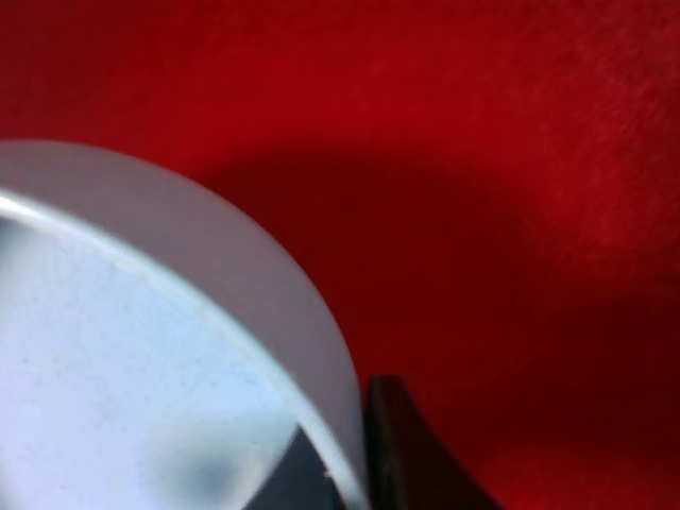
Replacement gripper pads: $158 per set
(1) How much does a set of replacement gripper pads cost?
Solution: A set of replacement gripper pads costs $158.
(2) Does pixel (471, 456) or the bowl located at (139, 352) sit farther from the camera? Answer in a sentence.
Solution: That would be pixel (471, 456).
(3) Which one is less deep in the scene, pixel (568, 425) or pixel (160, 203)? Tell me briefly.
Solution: Looks like pixel (160, 203).
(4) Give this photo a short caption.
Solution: Close-up of a pale bowl on red
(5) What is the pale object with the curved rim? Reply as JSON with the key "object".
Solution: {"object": "bowl"}
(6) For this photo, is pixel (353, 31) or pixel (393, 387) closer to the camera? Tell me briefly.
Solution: Should be pixel (393, 387).
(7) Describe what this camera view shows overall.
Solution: A pale, rounded object that looks like a bowl fills the lower left of the view, cut off by the edge of the photo. It is against a plain red surface, with a shadow falling beside it. Dark, blurry shapes at the bottom are probably part of the gripper.
